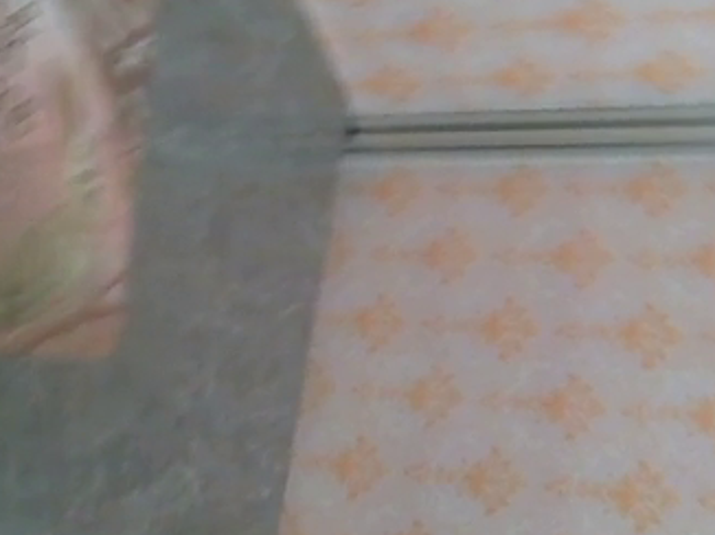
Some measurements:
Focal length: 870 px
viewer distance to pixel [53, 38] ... 11.0 in
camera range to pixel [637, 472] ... 28.2 in
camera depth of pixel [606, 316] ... 30.6 in
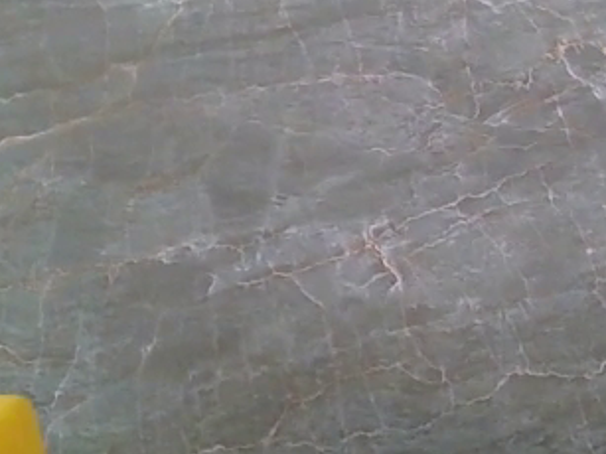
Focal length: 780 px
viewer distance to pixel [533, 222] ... 7.9 in
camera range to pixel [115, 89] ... 10.4 in
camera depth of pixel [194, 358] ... 7.9 in
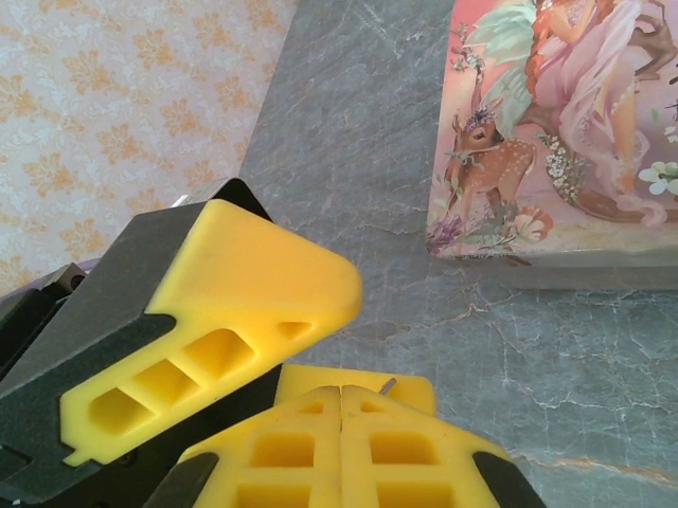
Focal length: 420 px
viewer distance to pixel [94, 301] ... 3.2 in
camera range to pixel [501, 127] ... 8.3 in
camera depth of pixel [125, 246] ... 3.8 in
